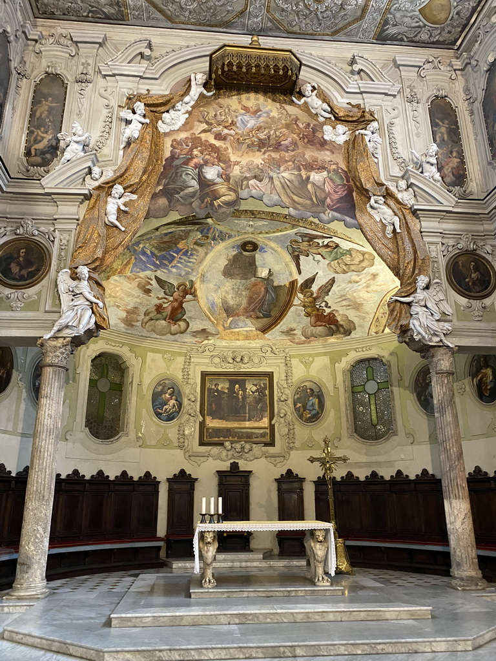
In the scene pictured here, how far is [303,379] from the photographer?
17.0m

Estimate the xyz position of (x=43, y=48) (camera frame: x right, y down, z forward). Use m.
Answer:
(-4.71, -6.52, 12.02)

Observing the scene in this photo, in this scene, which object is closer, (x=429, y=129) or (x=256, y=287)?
(x=429, y=129)

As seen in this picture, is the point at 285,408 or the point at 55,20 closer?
the point at 55,20

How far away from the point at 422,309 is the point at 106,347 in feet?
30.4

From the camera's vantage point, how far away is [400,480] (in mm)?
14250

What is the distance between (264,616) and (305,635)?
843 mm

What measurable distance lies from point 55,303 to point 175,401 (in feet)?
23.7

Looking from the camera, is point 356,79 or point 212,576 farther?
point 356,79

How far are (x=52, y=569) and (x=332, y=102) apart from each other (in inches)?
501

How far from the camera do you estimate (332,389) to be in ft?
54.8

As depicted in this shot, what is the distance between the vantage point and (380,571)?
13.1 metres

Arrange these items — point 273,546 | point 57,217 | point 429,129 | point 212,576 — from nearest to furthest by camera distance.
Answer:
point 212,576 < point 57,217 < point 429,129 < point 273,546

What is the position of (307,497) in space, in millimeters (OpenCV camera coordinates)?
(1781, 5033, 15703)

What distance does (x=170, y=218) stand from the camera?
13102 mm

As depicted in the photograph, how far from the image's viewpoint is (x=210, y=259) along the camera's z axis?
16.0 metres

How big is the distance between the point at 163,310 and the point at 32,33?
315 inches

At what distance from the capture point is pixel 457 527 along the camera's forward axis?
31.3ft

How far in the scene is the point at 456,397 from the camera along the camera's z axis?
13469mm

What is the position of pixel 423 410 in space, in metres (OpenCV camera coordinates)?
(4.99, 2.26, 14.78)

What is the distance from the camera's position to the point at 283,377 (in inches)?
674

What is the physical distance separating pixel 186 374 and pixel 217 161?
23.3 feet

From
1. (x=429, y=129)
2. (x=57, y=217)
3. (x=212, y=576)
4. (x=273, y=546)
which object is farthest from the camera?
(x=273, y=546)
